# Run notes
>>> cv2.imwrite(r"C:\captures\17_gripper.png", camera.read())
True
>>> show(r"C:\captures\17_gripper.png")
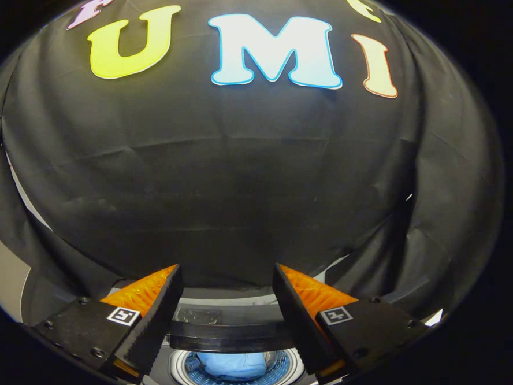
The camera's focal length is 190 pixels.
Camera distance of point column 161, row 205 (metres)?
0.59
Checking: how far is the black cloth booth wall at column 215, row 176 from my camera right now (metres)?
0.56
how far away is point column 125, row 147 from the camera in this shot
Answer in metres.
0.47
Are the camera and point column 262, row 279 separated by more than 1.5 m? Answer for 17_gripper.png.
no
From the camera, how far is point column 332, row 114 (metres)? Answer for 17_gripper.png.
0.47
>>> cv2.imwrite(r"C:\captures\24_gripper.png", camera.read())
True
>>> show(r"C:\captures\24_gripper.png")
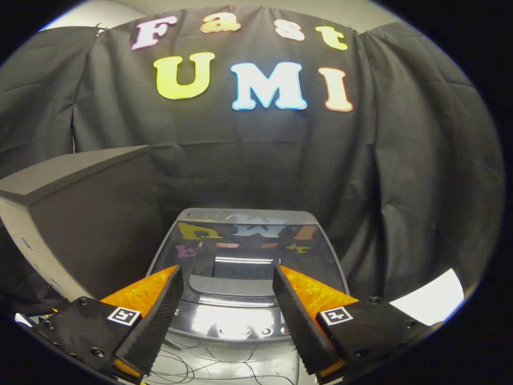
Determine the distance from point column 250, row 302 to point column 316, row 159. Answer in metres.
0.80
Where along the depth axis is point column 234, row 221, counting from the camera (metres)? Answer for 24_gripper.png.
0.48
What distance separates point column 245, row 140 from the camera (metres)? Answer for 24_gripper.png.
0.86
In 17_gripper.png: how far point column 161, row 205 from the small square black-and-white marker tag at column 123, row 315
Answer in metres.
0.60
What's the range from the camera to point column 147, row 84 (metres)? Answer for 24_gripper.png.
0.69
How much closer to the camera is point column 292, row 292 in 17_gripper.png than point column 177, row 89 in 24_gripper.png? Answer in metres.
0.65
